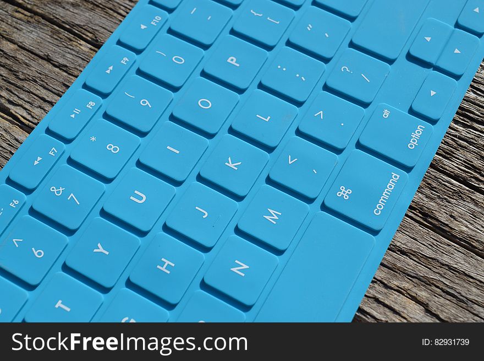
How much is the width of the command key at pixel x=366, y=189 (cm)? approx. 2.2 cm
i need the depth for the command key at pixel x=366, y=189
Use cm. approx. 19.5 cm
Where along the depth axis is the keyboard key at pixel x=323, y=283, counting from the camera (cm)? approx. 18.7 cm
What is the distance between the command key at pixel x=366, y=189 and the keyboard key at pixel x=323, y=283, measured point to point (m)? approx. 0.030 m
